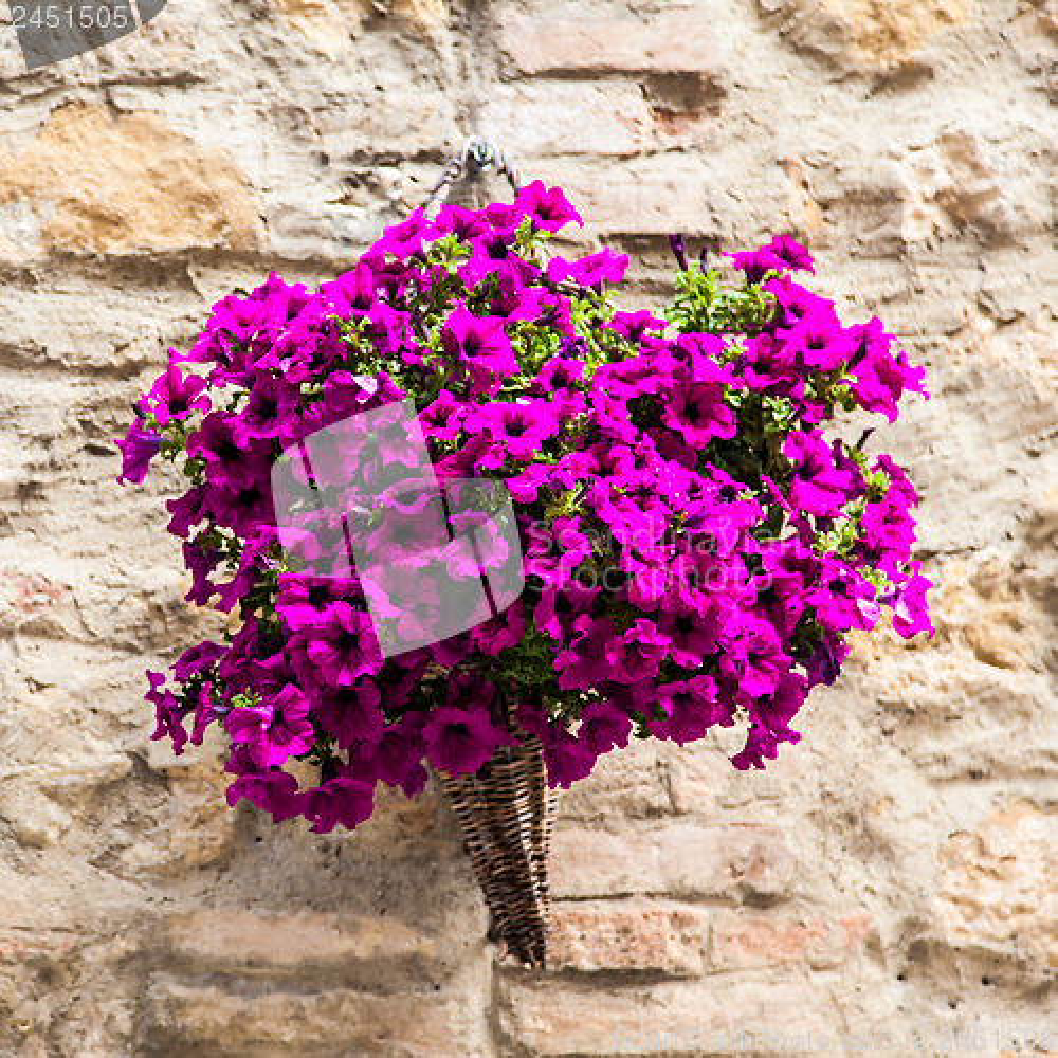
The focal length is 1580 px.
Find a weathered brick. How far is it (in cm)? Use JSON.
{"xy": [290, 938], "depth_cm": 133.4}
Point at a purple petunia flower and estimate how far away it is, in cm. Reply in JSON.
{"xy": [515, 426], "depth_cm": 108.3}
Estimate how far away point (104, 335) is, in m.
1.370
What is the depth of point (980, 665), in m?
1.447
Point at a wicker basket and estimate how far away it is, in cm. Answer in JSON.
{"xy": [511, 845], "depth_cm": 122.0}
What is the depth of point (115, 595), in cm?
135.6
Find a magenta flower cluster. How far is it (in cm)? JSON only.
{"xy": [595, 487], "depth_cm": 106.8}
